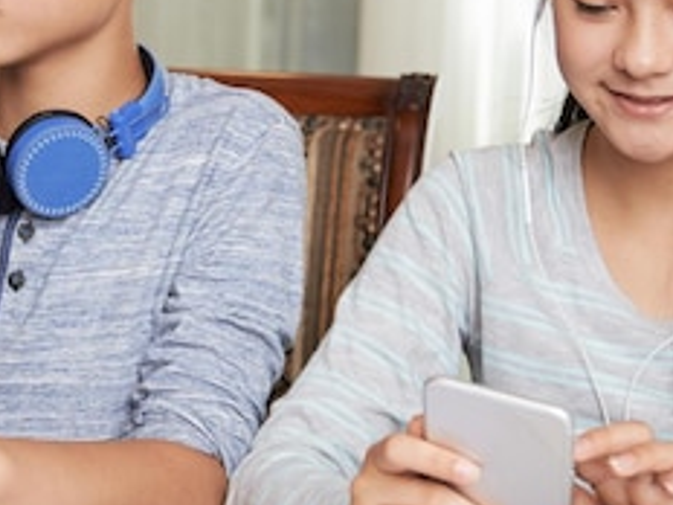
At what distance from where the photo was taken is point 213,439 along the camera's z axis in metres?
1.23

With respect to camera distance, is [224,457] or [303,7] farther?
[303,7]

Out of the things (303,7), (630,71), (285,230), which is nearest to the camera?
(630,71)

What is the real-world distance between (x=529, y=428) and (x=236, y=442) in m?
0.41

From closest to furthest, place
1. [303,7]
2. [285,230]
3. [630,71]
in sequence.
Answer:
[630,71] < [285,230] < [303,7]

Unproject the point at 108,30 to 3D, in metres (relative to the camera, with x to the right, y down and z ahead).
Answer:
(-0.17, -0.17, 1.40)

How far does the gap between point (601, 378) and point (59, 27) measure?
0.46 m

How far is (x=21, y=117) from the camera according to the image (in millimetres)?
1407

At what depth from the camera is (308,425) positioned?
119 centimetres

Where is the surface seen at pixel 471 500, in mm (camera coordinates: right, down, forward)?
(66, 122, 915)

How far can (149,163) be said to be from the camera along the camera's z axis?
1372 mm

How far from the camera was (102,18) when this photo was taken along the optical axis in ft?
4.54

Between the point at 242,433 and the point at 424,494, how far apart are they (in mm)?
355

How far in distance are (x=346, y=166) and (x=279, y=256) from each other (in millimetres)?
198

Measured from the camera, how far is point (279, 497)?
1.09 meters

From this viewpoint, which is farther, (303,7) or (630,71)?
(303,7)

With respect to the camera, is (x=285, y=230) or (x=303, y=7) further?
(x=303, y=7)

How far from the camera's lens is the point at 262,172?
1390mm

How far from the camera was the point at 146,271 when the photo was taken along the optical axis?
134 cm

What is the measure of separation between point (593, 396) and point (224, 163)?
1.06 feet

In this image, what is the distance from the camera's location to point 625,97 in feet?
3.88

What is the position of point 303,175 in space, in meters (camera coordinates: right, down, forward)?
(-0.03, -0.06, 1.44)

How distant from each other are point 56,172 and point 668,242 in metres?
0.43
